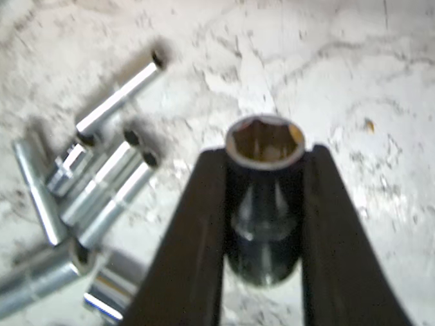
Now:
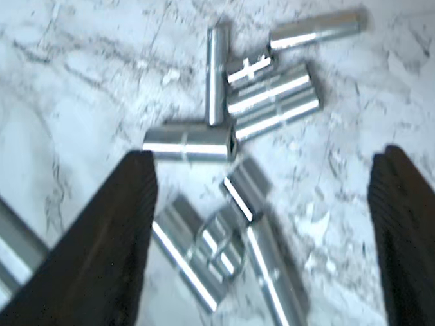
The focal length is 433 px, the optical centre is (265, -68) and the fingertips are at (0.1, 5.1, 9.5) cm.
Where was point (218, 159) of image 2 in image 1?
[69, 279]
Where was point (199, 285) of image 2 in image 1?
out of view
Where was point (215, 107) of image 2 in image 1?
[52, 222]
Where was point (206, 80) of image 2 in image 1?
[34, 198]
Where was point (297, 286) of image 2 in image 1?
out of view
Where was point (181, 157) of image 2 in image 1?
[32, 298]
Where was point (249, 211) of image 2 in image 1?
[119, 313]
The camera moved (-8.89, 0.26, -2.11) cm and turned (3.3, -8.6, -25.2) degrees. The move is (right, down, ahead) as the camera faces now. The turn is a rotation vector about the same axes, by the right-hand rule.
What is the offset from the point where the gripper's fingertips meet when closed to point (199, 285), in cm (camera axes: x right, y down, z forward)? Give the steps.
In image 1: out of view, so can't triangulate
Estimated depth ≈ 22.0 cm
Right of the camera ≈ -3.3 cm
Down from the camera ≈ 16.8 cm
Offset = (right, down, depth) - fingertips = (-3.3, 16.8, 22.0) - (0.1, 5.1, 9.5) = (-3.4, 11.7, 12.5) cm
Between the fingers? no
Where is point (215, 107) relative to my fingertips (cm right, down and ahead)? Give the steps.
In image 1: (52, 222)
Lens distortion: small
With the camera's turn undone = (52, 222) rotated by (-3.3, 8.6, 25.2) degrees = (20, 133)
Disparity in x = 20 - 215 = -195 px
Pixels from centre = 20 - 265 = -245 px
Depth = (focal length · move right - pixels from centre · move ahead) / disparity = (433 · (-8.89) - (-245) · (-2.11)) / (-195) = (-3849.37 - 516.95) / (-195) = -4366.32 / (-195) = 22.4 cm
Right of the camera ≈ -2.5 cm
Down from the camera ≈ 8.4 cm
Offset = (right, down, depth) - fingertips = (-2.5, 8.4, 22.4) - (0.1, 5.1, 9.5) = (-2.6, 3.3, 12.9) cm
Between the fingers? no
